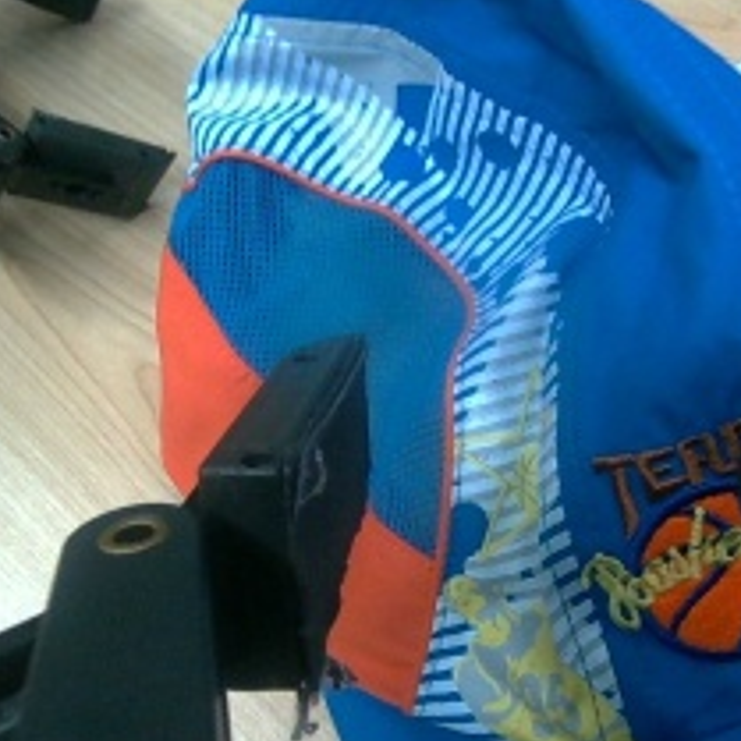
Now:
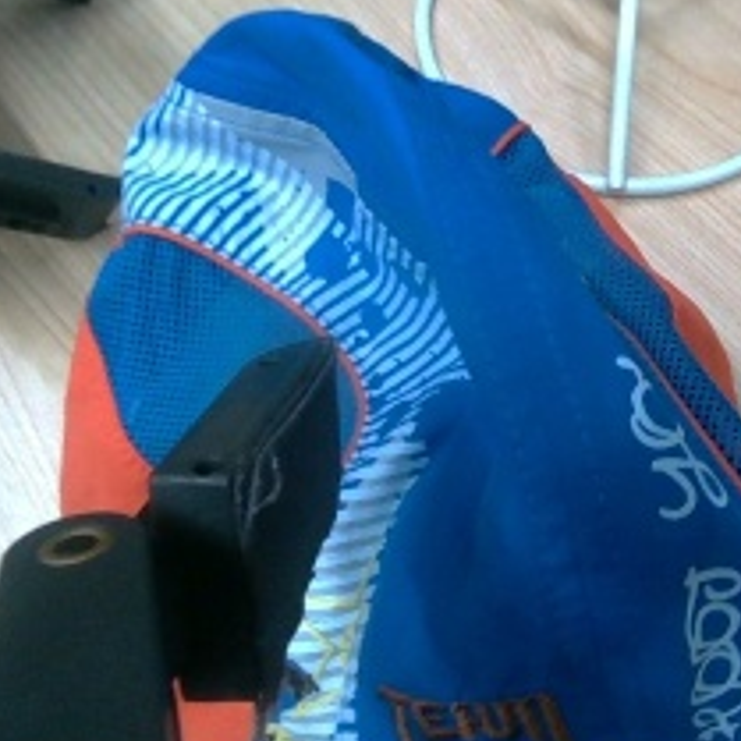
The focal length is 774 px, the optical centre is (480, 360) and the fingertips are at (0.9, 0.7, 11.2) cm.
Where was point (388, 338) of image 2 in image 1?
[478, 223]
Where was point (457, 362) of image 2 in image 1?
[568, 208]
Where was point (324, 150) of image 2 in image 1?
[395, 54]
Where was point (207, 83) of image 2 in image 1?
[276, 4]
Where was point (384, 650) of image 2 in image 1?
[585, 431]
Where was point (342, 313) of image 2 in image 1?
[427, 212]
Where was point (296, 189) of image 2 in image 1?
[362, 105]
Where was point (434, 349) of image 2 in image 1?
[533, 213]
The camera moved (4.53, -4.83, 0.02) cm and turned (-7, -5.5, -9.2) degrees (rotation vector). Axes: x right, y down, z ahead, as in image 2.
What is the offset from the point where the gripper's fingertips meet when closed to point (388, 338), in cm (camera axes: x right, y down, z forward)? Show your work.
Match in image 1: (478, 223)
Lens distortion: small
Corrected for the turn = (478, 223) rotated by (7, 5.5, 9.2) degrees = (584, 130)
Disparity in y = 130 - 338 = -208 px
Pixels from centre = 130 - 360 = -230 px
Depth = (focal length * move down - pixels from centre * move ahead) / disparity = (774 * (-4.83) - (-230) * 0.02) / (-208) = (-3738.42 - (-4.6)) / (-208) = -3733.82 / (-208) = 18.0 cm
Right of the camera = (x - centre x) * depth / focal length = (388 - 480) * 18.0 / 774 = -2.1 cm
Down from the camera = (y - centre y) * depth / focal length = (338 - 360) * 18.0 / 774 = -0.5 cm
From the fingertips = (right, down, depth) - fingertips = (-2.1, -0.5, 18.0) - (0.9, 0.7, 11.2) = (-3.0, -1.2, 6.8) cm
If I closed now, would that point be between the fingertips? no
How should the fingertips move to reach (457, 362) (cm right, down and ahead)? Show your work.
Match in image 1: (568, 208)
Lens distortion: small
Corrected for the turn = (568, 208) rotated by (7, 5.5, 9.2) degrees = (680, 127)
Disparity in y = 127 - 362 = -235 px
Pixels from centre = 127 - 360 = -233 px
Depth = (focal length * move down - pixels from centre * move ahead) / disparity = (774 * (-4.83) - (-233) * 0.02) / (-235) = (-3738.42 - (-4.66)) / (-235) = -3733.76 / (-235) = 15.9 cm
Right of the camera = (x - centre x) * depth / focal length = (457 - 480) * 15.9 / 774 = -0.5 cm
Down from the camera = (y - centre y) * depth / focal length = (362 - 360) * 15.9 / 774 = 0.0 cm
From the fingertips = (right, down, depth) - fingertips = (-0.5, 0.0, 15.9) - (0.9, 0.7, 11.2) = (-1.4, -0.7, 4.7) cm
If I closed now, would that point be between the fingertips? no
